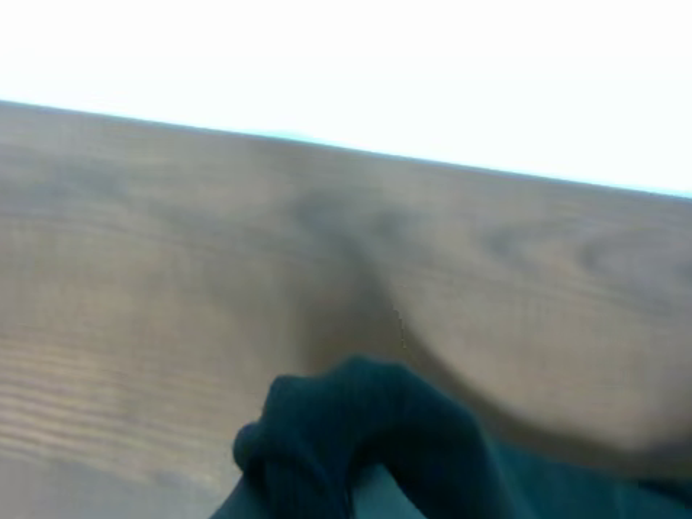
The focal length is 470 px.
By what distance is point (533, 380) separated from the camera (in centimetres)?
40.7

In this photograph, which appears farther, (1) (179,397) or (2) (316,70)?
(2) (316,70)

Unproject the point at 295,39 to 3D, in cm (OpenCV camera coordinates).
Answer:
(-4.6, -19.6, 41.6)

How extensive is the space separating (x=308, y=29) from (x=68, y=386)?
14.01 inches

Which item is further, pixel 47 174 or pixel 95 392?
pixel 47 174

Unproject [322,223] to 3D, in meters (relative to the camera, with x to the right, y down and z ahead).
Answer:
(-0.023, -0.035, 0.457)

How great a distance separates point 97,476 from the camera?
12.95 inches

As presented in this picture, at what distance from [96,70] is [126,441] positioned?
0.36 meters

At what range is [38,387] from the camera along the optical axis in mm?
352

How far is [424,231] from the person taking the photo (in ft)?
1.53

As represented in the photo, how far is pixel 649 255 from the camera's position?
48.5 cm

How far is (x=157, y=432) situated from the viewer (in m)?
0.35

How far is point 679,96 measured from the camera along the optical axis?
433mm

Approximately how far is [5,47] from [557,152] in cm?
57.3

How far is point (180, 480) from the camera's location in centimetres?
33.5

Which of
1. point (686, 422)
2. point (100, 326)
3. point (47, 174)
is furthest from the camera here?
point (47, 174)

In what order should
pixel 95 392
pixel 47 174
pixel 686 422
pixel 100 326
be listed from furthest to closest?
pixel 47 174 → pixel 686 422 → pixel 100 326 → pixel 95 392

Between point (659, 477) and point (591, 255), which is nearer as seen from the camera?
point (659, 477)

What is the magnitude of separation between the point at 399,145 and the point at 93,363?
36.6 centimetres

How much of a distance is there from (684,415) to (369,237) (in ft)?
1.00

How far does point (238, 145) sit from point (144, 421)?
0.28m

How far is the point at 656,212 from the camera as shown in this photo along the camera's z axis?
51.3 cm

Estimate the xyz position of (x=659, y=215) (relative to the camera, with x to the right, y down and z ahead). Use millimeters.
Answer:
(328, -47, 512)
